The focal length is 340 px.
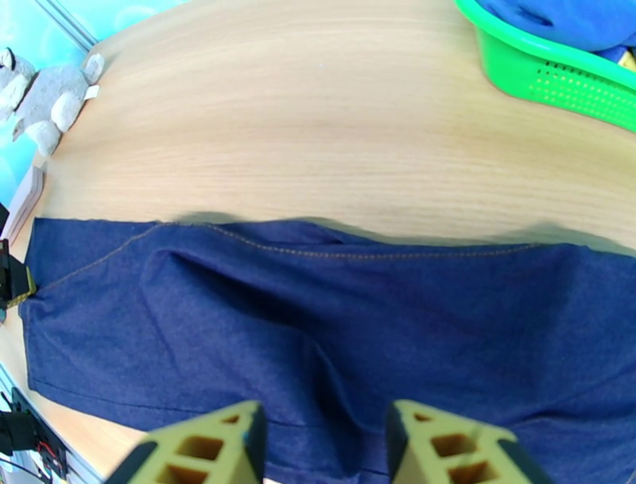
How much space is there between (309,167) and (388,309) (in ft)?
0.42

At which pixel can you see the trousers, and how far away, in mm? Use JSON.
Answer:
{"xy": [319, 318], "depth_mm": 214}

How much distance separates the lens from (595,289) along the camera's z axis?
0.497 feet

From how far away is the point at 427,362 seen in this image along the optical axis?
192mm

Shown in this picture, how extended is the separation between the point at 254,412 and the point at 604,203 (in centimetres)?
28.5

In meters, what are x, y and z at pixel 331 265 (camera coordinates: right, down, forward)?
(0.003, 0.010, 0.225)

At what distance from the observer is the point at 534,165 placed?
220 mm

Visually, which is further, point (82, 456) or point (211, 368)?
point (82, 456)

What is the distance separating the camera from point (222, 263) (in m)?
0.22

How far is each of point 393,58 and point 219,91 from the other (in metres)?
0.18

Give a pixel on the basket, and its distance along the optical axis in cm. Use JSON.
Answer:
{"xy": [557, 76], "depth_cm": 17.5}

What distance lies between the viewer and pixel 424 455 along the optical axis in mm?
61

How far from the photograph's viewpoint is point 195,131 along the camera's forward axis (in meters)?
0.31

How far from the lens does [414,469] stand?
0.06m

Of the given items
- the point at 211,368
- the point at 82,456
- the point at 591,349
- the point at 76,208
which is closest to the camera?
the point at 591,349

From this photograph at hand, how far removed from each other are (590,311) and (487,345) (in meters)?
0.07

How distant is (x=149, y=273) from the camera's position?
22.6cm

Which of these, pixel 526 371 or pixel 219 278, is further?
pixel 219 278

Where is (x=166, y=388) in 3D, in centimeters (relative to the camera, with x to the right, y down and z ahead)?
(-13.5, 11.6, 23.9)
